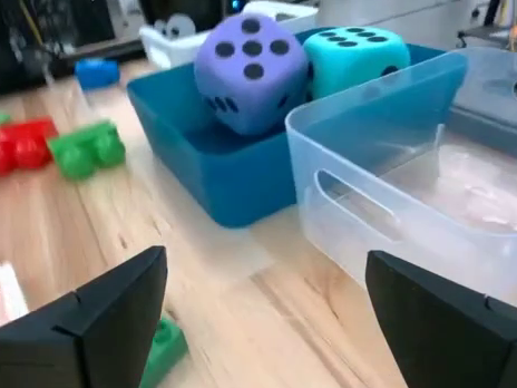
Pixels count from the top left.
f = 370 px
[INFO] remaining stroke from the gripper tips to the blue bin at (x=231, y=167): 12.2 cm
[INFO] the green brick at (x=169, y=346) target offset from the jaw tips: left 4.3 cm, down 7.4 cm and forward 4.7 cm
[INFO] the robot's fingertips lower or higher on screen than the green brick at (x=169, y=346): higher
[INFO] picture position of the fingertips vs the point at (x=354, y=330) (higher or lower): higher
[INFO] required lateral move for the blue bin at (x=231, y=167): left
